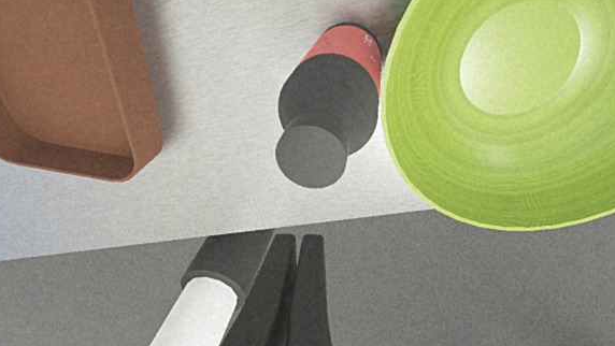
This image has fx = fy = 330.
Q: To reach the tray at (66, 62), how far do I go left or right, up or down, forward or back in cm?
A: To get to the tray at (66, 62): 22.6cm to the left, 4.4cm up and 22.7cm forward.
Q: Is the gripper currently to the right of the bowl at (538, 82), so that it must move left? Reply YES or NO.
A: NO
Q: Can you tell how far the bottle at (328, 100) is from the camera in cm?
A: I'd say 14.5cm.
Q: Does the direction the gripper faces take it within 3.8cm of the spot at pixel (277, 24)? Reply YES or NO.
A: NO
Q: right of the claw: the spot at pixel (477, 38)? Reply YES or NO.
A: YES
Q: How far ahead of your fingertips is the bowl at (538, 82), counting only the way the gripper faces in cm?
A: 18.1cm.
